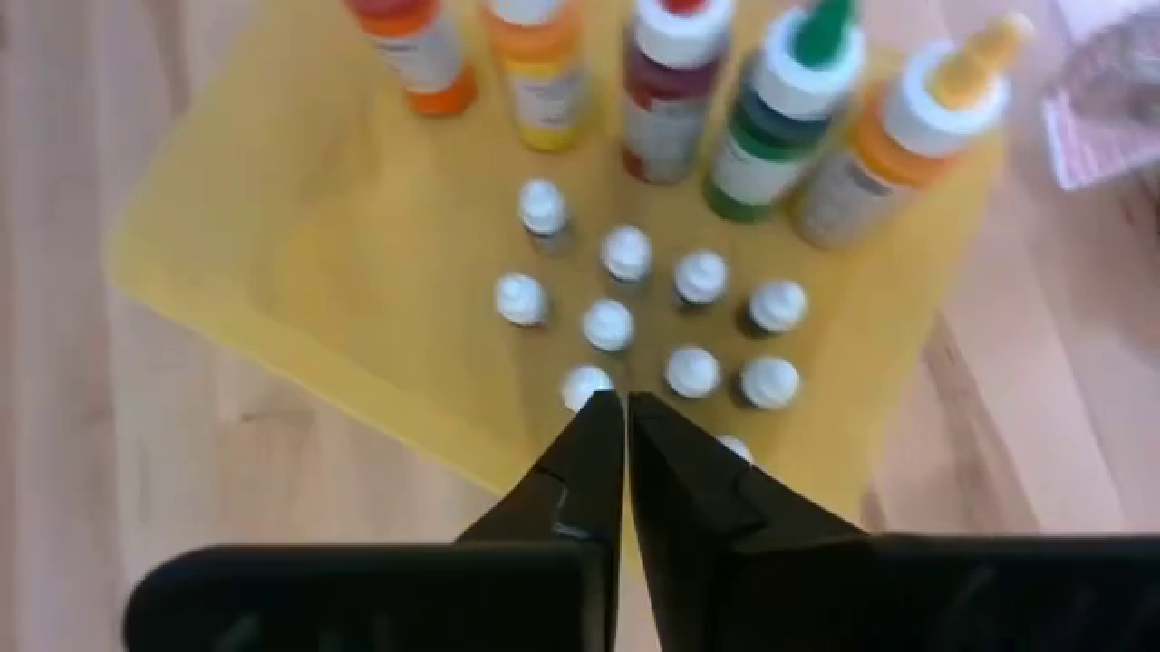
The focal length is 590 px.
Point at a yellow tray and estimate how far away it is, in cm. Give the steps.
Pixel: (319, 238)
Edge pixels: (178, 129), (912, 366)
Size in the image = sqrt((912 - 178)^2 + (366 - 129)^2) = 771 px
Physical size ≈ 34.5 cm
Depth = focal length * physical size / size in the image = 590 * 34.5 / 771 = 26.4 cm
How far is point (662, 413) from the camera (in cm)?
9.6
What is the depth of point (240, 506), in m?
0.245
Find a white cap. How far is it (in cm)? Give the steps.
Pixel: (695, 370)
Edge pixels: (666, 372), (718, 372)
Size in the image = 718 - 666 = 52 px
Physical size ≈ 1.9 cm
Depth = focal length * physical size / size in the image = 590 * 1.9 / 52 = 21.6 cm
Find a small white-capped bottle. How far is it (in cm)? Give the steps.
Pixel: (521, 297)
Edge pixels: (495, 299), (546, 299)
Size in the image = 546 - 495 = 51 px
Physical size ≈ 1.8 cm
Depth = focal length * physical size / size in the image = 590 * 1.8 / 51 = 20.8 cm
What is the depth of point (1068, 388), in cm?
23.5
